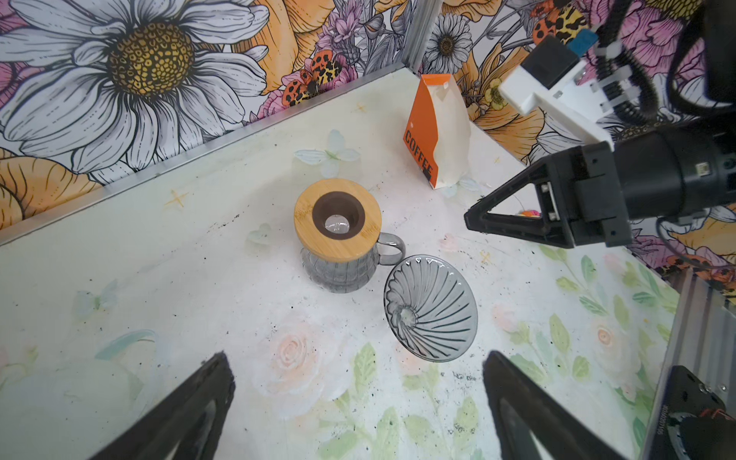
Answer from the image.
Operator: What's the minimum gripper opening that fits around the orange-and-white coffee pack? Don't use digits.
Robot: twelve centimetres
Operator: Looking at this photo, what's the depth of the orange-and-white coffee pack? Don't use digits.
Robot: forty-one centimetres
